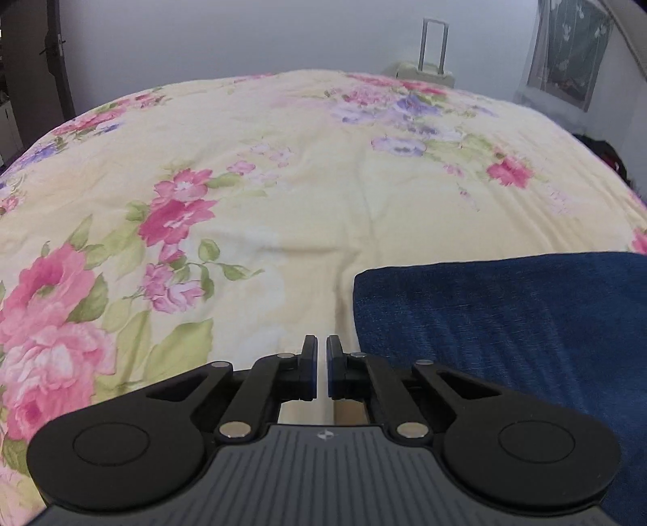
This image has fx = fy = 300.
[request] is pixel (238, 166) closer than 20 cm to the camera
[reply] No
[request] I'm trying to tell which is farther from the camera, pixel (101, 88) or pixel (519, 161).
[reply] Pixel (101, 88)
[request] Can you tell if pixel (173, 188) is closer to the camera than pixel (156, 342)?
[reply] No
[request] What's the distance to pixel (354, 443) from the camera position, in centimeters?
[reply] 5.6 cm
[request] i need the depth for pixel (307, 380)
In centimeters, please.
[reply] 9.5 cm
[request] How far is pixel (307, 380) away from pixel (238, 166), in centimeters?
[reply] 29.0 cm
